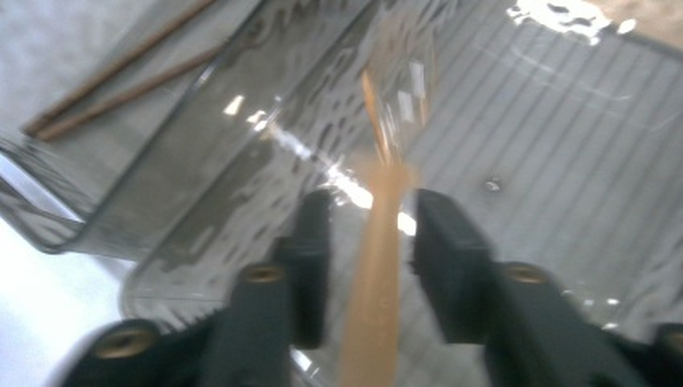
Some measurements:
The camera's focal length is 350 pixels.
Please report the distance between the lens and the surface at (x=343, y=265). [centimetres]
16.8 centimetres

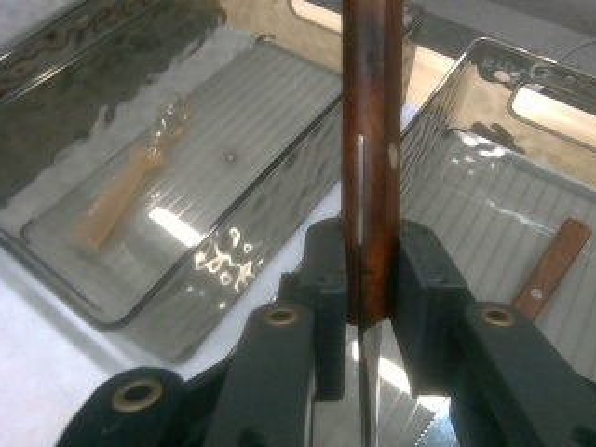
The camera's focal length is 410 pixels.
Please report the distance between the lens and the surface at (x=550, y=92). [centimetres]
23.6 centimetres

